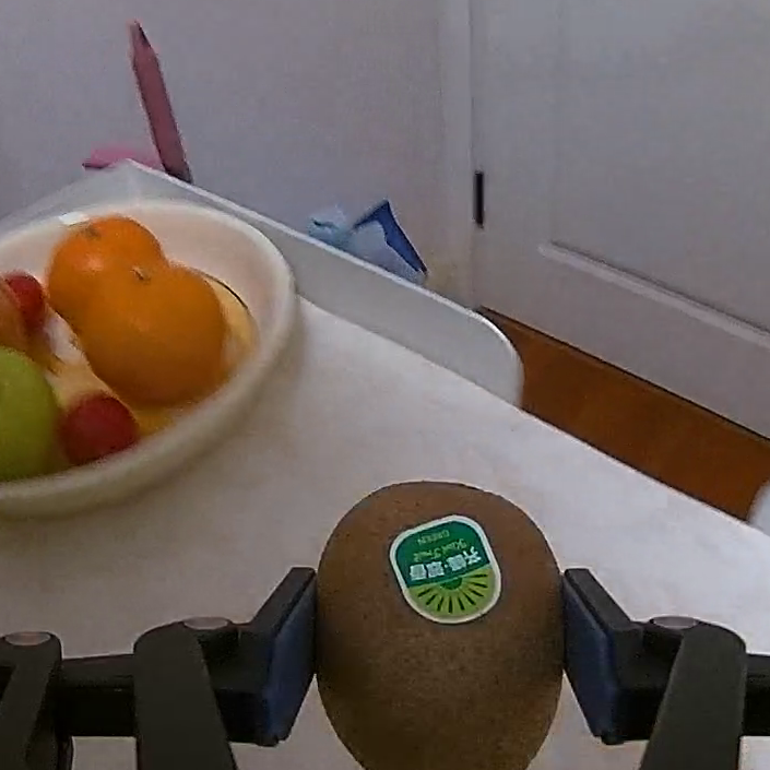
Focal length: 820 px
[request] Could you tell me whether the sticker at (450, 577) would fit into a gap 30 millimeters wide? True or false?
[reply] true
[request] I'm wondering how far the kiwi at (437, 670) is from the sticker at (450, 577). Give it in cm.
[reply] The distance is about 1.5 centimeters.
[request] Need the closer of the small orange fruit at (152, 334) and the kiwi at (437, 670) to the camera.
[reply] Looks like the kiwi.
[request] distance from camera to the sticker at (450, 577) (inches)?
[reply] 4.9 inches from the camera.
